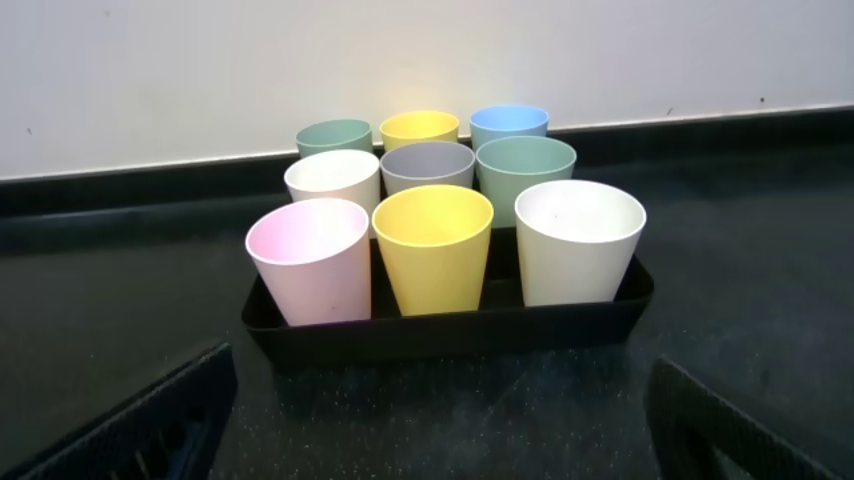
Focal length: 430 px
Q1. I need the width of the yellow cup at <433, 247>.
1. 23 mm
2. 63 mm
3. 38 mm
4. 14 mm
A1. 2.

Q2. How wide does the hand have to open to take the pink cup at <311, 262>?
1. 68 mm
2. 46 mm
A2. 1.

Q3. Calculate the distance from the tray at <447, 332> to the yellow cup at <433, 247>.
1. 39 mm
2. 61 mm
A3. 2.

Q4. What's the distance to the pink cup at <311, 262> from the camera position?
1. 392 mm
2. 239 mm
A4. 2.

